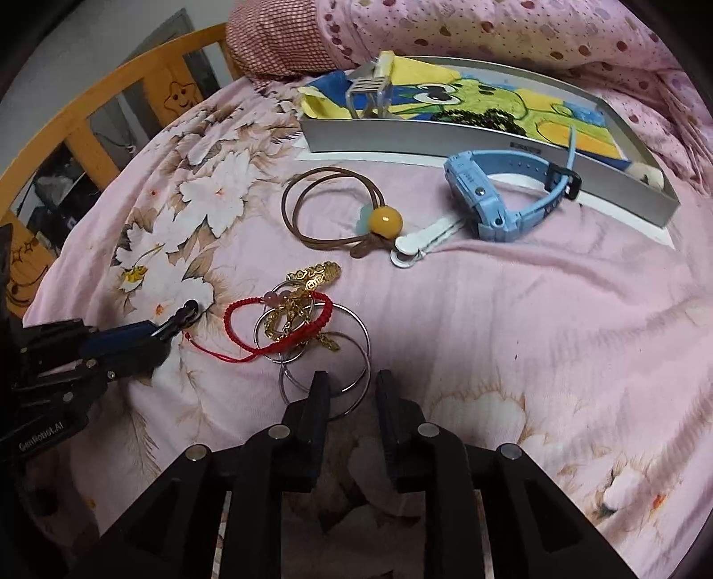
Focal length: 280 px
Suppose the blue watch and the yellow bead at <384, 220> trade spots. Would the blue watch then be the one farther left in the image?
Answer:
yes
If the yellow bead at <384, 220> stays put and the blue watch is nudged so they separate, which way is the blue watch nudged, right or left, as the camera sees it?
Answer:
right
